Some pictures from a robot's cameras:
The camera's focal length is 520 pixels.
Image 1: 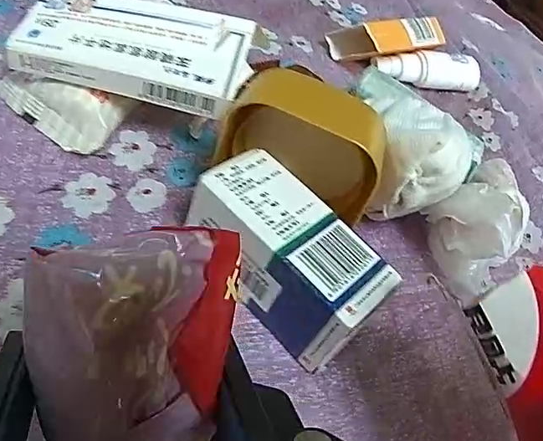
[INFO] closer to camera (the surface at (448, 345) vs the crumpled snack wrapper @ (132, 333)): The crumpled snack wrapper @ (132, 333)
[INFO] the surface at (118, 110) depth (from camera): 232 millimeters
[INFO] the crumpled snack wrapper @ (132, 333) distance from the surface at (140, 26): 180 millimeters
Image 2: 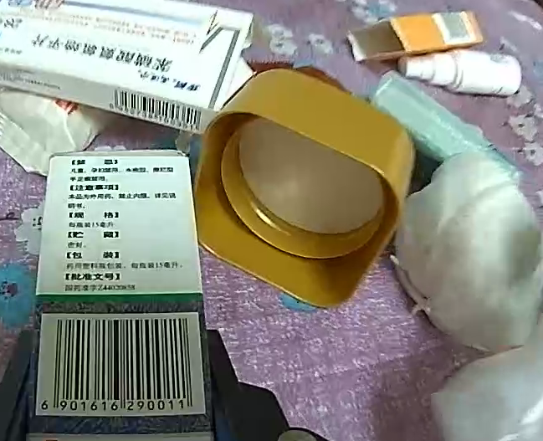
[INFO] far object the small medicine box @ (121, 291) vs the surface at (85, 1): The surface at (85, 1)
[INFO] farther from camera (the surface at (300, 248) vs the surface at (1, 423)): The surface at (300, 248)
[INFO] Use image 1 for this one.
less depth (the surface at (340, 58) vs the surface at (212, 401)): The surface at (212, 401)
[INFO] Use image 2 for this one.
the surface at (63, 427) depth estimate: 81 millimeters
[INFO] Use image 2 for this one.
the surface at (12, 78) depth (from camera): 176 millimeters
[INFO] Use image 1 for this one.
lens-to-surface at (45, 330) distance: 87 millimeters
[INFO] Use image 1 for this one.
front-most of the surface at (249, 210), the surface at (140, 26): The surface at (249, 210)
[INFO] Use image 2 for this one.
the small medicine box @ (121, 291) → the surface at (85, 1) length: 147 millimeters
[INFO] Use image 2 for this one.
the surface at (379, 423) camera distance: 157 millimeters
